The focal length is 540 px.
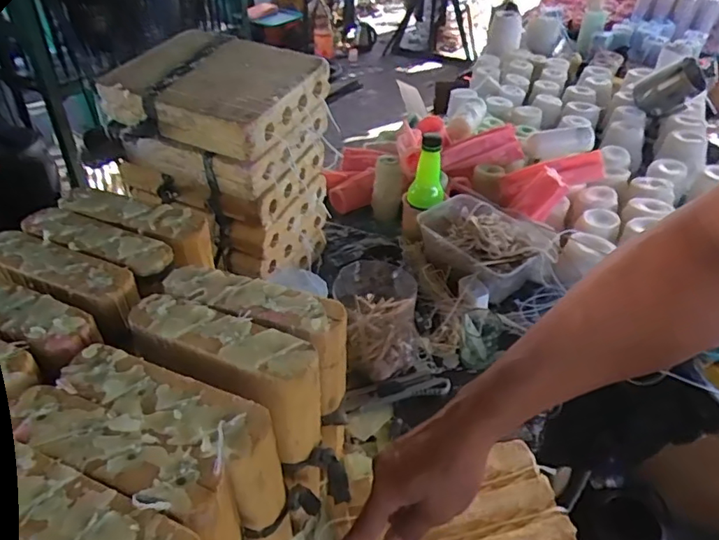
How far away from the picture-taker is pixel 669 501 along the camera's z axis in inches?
48.31

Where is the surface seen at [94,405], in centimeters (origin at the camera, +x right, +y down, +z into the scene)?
(-18.4, 9.4, 37.7)

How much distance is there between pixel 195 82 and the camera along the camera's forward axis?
2.139 ft

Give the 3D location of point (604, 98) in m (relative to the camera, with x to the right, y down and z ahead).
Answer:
(0.573, -0.400, 1.274)

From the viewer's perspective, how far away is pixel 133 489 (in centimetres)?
32.9

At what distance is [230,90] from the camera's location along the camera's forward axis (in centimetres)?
63.1

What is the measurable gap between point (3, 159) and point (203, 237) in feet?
4.698

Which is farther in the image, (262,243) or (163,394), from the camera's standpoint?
(262,243)

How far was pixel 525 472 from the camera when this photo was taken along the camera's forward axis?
55.1cm

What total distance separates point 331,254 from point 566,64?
3.239 ft

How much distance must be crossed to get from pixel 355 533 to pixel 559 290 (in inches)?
17.94

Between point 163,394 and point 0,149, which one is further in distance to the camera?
point 0,149

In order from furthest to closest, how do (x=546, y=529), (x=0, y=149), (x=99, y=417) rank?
(x=0, y=149) → (x=546, y=529) → (x=99, y=417)

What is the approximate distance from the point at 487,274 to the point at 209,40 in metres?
0.486

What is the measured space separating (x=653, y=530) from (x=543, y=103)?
96.8cm

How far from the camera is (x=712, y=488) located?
121.9 cm

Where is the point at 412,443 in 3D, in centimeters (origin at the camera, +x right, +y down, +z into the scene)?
(4.4, 14.5, 45.4)

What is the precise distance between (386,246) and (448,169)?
23.2cm

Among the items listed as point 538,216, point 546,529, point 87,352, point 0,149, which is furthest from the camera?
point 0,149

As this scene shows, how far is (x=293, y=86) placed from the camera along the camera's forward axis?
0.646 meters

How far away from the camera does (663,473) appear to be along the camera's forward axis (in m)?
1.238

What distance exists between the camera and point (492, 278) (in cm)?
72.6

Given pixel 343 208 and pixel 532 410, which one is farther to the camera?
pixel 343 208
